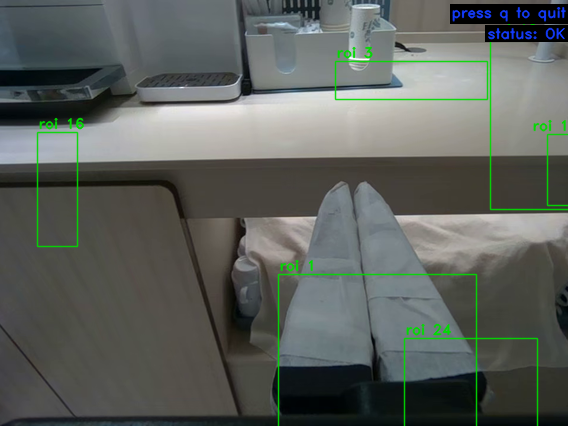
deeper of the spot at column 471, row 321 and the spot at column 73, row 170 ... The spot at column 471, row 321.
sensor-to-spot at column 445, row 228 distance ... 829 mm.
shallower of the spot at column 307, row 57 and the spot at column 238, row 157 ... The spot at column 238, row 157.
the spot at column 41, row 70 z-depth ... 741 mm.
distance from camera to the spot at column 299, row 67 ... 724 mm.
